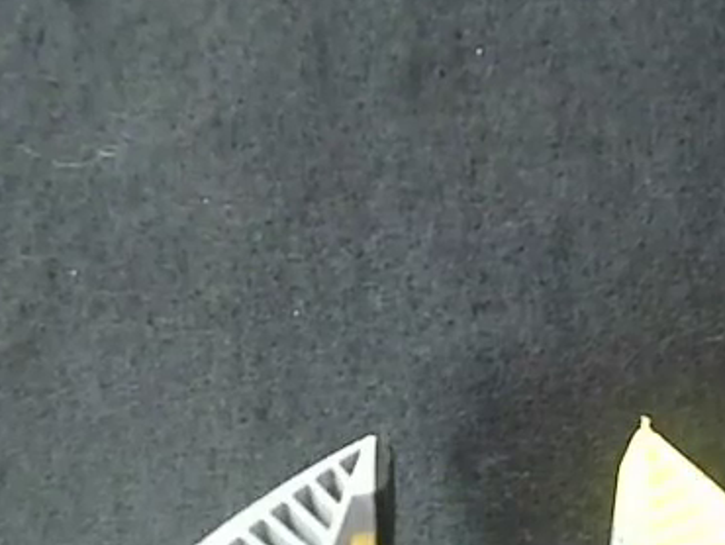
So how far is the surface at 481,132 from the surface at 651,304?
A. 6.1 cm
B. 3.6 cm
B
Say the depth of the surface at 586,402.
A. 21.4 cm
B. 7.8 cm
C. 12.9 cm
C
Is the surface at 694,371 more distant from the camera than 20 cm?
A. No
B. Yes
A
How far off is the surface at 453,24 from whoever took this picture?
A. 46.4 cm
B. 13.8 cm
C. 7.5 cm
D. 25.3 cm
B
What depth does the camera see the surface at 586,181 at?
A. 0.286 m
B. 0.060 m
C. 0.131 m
C
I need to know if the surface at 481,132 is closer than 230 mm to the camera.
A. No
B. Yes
B
